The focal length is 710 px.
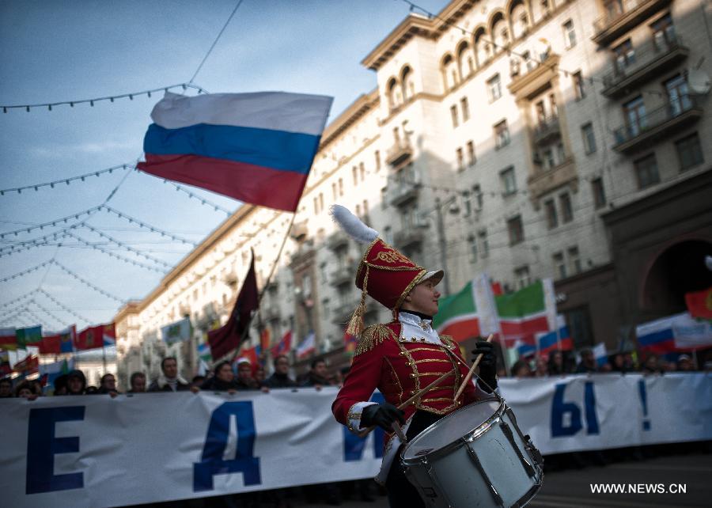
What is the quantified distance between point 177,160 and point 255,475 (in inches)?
185

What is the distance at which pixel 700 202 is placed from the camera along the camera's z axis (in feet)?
81.0

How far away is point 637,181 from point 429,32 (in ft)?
56.9

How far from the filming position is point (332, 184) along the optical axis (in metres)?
50.3

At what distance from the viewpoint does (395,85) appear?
42.5 metres

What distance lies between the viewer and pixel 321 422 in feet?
30.9

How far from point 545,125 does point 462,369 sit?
3006 centimetres

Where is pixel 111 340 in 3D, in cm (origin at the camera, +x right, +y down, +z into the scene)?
(-866, 307, 2516)

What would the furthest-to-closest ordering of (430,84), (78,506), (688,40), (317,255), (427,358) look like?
(317,255), (430,84), (688,40), (78,506), (427,358)

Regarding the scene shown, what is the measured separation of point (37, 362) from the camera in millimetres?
25203

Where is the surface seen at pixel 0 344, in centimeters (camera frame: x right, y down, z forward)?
(-1117, 285, 2228)

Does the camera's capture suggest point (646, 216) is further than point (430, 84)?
No

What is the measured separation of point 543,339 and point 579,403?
7223mm

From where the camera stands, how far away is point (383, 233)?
141ft

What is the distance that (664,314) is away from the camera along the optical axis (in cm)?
2686

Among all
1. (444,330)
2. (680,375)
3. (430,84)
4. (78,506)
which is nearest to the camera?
(78,506)

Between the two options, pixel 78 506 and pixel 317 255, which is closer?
pixel 78 506

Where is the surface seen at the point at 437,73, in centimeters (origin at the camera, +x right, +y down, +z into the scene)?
(462, -1025, 4041)

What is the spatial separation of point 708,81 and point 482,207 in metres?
13.0

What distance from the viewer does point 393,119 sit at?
1667 inches

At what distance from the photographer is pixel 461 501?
321 cm

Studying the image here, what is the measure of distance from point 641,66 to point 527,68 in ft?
24.5

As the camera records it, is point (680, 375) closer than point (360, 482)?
No
